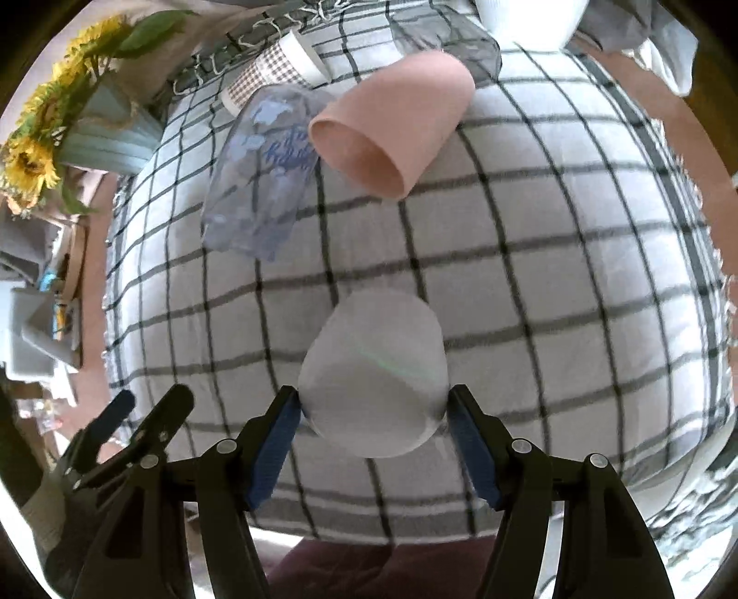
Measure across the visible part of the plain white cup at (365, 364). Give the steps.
Real span ≈ 5.9 cm
Edge pixels: (318, 335), (443, 413)
Apparent span = √((443 − 318)² + (413 − 335)²) = 147 px
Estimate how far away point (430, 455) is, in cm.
16.3
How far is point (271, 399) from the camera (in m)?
0.194
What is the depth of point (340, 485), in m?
0.176
